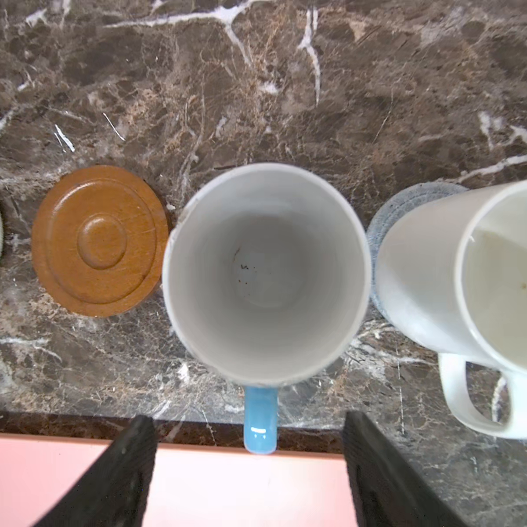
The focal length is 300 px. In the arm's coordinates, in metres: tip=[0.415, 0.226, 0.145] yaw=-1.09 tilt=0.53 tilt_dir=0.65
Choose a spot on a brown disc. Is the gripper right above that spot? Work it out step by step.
Brown disc: at (99, 233)
Going straight down, the gripper lands at: (255, 387)
Offset right in the picture ≈ -0.127 m
Offset up in the picture ≈ 0.079 m
Picture right, in the arm's axes = (cos(yaw), sin(yaw)) = (cos(-1.09), sin(-1.09)) = (0.462, -0.887)
Picture up, in the arm's axes = (-sin(yaw), cos(yaw)) = (0.887, 0.462)
Move = offset right · picture right + offset up · picture up = -0.127 · (0.462, -0.887) + 0.079 · (0.887, 0.462) = (0.011, 0.149) m
New position = tip + move = (0.415, 0.226) + (0.011, 0.149) = (0.426, 0.375) m
Distance to move = √(0.011² + 0.149²) = 0.149 m
Lined up (within 0.02 m)? 0.149 ≥ 0.02, so no
